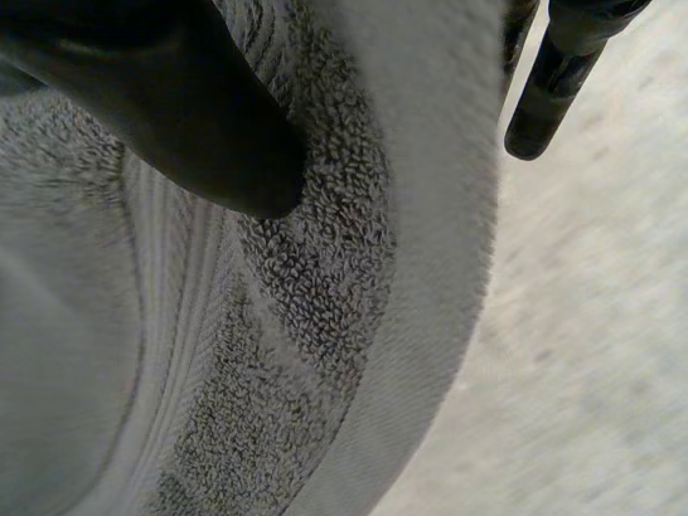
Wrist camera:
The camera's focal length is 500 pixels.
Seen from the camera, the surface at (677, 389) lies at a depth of 553mm.
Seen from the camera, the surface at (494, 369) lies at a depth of 573mm.
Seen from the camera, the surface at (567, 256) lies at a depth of 606mm.
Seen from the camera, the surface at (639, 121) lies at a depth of 651mm.
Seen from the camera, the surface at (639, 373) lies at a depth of 560mm.
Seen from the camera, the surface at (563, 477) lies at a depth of 535mm.
